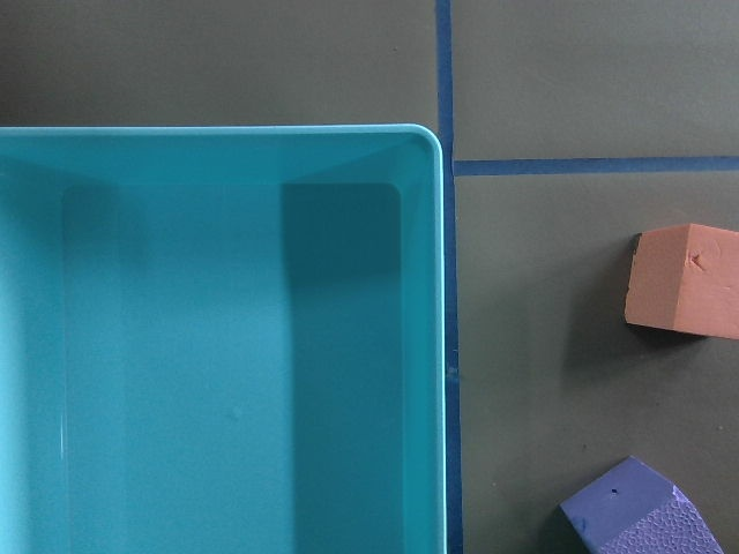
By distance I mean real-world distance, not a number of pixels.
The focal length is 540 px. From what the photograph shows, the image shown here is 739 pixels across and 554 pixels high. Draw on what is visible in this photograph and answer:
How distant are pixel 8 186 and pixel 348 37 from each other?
8.79 inches

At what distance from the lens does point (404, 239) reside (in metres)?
0.349

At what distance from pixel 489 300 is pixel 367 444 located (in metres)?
0.124

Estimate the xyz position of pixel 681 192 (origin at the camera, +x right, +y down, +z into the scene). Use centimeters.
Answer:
(20.8, -5.9, 35.8)

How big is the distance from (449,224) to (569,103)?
0.113 metres

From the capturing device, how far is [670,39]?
0.356 m

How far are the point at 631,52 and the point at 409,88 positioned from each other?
0.492ft

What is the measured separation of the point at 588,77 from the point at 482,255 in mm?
137

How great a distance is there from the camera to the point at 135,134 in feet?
0.804

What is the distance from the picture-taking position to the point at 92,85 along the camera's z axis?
1.137ft

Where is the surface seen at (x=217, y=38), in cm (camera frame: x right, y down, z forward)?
(-9.9, -15.7, 34.8)

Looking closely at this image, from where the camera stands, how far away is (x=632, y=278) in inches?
14.01

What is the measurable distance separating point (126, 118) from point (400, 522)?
319 millimetres

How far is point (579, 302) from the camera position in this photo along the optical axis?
35.8 centimetres

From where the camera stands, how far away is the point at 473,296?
1.167 feet

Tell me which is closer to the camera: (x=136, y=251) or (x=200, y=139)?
(x=200, y=139)

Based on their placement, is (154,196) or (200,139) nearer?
(200,139)

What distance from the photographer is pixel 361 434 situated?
354mm

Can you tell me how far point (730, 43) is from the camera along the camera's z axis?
0.358 metres

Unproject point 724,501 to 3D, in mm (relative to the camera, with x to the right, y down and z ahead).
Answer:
(241, 151, 362)
